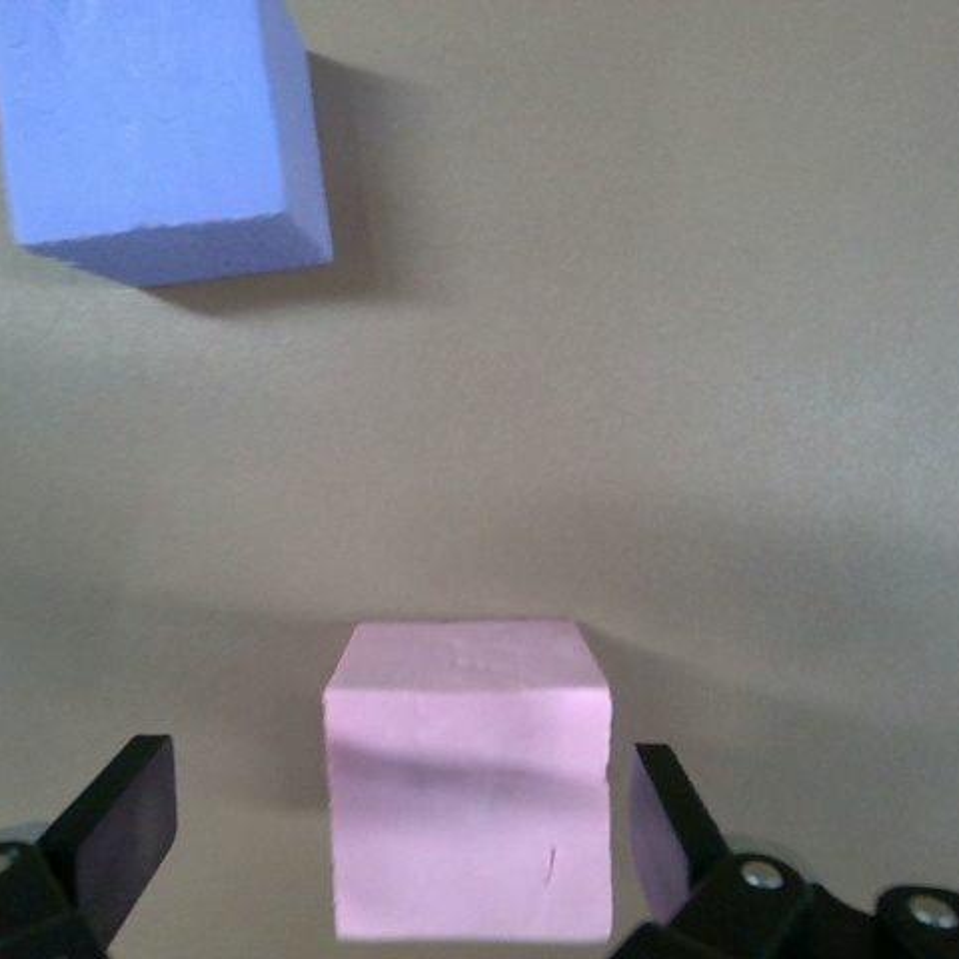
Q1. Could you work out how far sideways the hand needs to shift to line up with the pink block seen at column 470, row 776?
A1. Best guess: 1.4 centimetres right.

